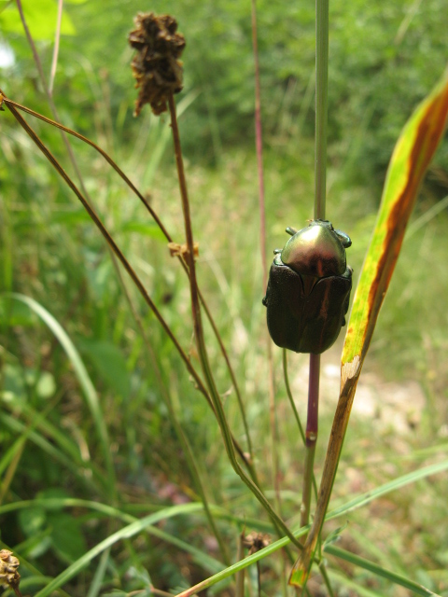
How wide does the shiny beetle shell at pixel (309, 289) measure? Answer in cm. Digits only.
1.2
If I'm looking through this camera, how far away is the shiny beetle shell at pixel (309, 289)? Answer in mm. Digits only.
113
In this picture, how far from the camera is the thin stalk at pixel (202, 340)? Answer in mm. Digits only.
125
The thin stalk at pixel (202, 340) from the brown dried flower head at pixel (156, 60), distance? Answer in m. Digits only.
0.046
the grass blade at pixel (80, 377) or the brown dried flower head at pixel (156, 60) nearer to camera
brown dried flower head
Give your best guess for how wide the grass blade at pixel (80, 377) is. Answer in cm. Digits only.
0.4
